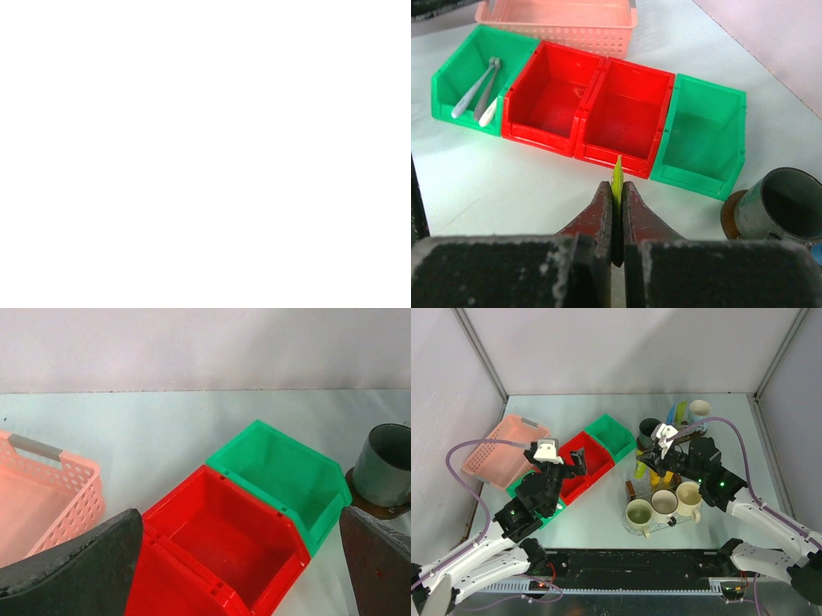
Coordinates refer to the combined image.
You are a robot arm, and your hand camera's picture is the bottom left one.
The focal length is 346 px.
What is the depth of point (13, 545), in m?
0.445
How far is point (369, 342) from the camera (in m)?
0.673
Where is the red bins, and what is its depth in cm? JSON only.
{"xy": [222, 545], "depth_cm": 47.0}
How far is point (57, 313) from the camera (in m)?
0.564
